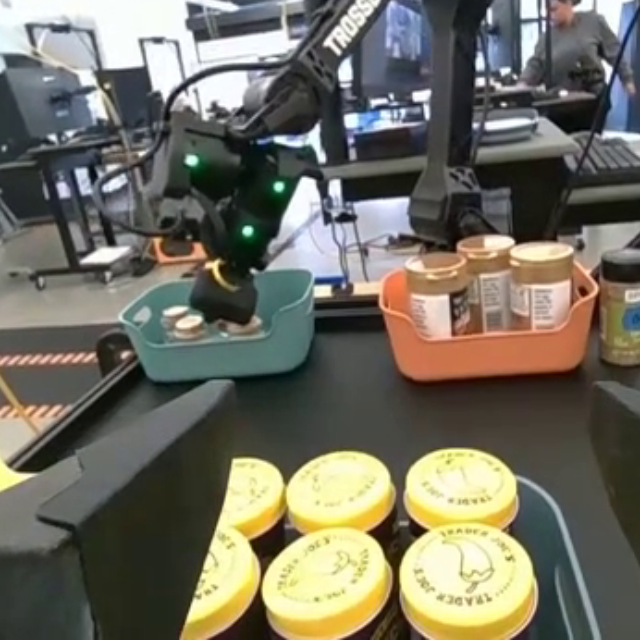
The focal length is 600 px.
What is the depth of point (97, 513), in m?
0.062
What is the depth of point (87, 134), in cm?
407.0
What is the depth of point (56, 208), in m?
4.153
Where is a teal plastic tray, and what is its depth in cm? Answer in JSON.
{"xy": [219, 356], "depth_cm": 61.7}
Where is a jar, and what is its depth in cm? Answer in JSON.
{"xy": [467, 572], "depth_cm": 21.3}
